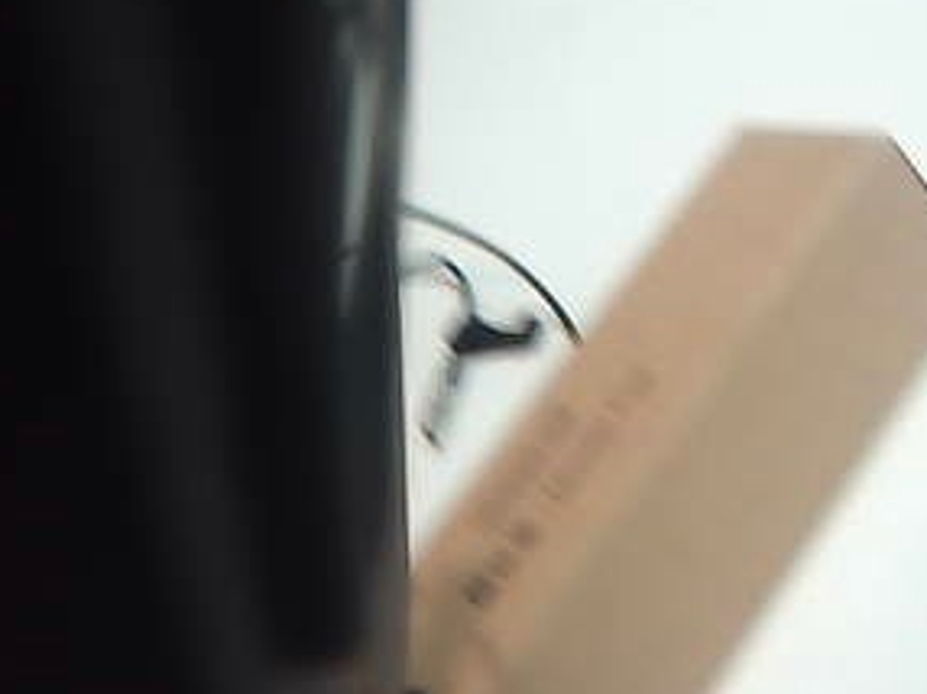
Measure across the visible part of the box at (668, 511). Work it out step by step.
True size: about 8.6 cm
Opposite edges: (525, 418), (772, 579)
Size in the image = sqrt((772 - 525)^2 + (579 - 418)^2) = 295 px
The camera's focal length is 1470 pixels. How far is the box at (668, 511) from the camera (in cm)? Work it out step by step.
Depth = focal length * true size / size in the image = 1470 * 8.6 / 295 = 42.9 cm
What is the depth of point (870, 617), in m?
0.412
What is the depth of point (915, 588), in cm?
41.0
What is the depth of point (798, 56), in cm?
64.4
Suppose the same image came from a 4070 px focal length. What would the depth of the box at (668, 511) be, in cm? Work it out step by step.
Depth = focal length * true size / size in the image = 4070 * 8.6 / 295 = 118.7 cm
